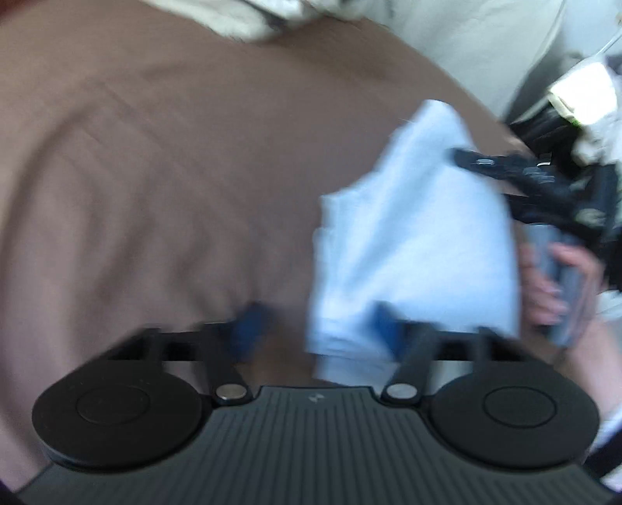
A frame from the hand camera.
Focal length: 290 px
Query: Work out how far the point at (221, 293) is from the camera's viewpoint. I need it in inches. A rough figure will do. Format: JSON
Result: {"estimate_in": 6}
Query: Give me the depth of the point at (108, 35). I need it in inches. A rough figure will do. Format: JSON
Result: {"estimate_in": 7}
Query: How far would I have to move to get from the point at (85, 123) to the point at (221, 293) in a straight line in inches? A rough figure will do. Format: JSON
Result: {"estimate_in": 6}
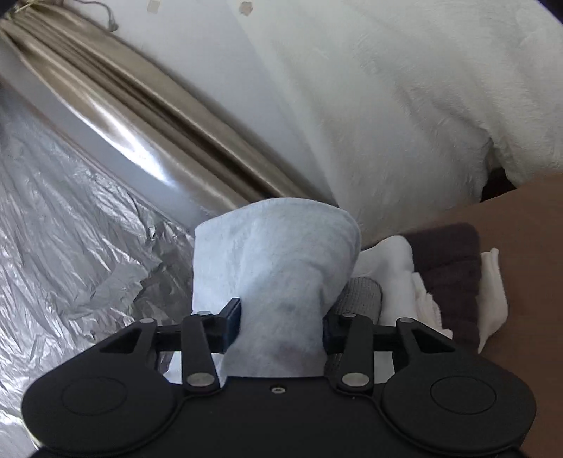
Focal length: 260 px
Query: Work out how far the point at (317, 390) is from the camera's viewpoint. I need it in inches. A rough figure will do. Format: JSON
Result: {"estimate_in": 2}
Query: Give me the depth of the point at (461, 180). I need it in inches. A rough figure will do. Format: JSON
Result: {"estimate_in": 19}
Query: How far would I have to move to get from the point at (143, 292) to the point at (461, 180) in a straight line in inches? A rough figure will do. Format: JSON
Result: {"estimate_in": 35}
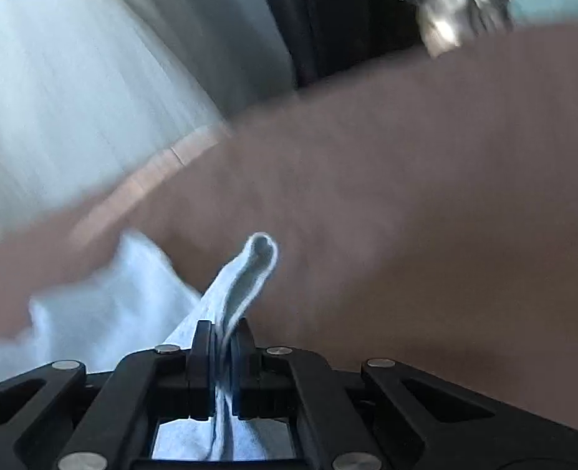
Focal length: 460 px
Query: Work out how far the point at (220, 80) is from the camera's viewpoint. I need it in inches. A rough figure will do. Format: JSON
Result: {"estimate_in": 27}
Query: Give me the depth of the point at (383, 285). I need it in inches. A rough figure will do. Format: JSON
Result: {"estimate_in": 9}
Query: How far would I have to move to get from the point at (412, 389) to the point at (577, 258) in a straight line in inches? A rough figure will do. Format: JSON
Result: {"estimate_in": 6}
